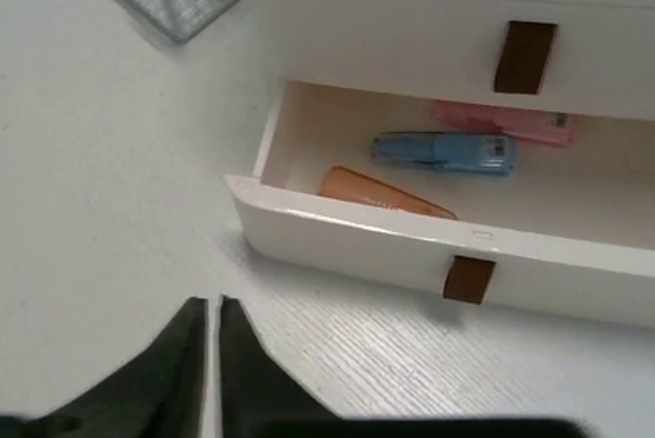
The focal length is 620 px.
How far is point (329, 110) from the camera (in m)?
0.41
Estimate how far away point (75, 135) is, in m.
0.45
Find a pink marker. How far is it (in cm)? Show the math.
Position in the image: (533, 126)
Endpoints: (435, 116), (570, 131)
Size in the image = √((570 − 435)² + (131 − 116)²) = 136 px
True size ≈ 8.0 cm
Depth = focal length × true size / size in the image = 620 × 8.0 / 136 = 36.5 cm
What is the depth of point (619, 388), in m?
0.33
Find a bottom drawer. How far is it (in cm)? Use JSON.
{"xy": [618, 226], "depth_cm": 36.2}
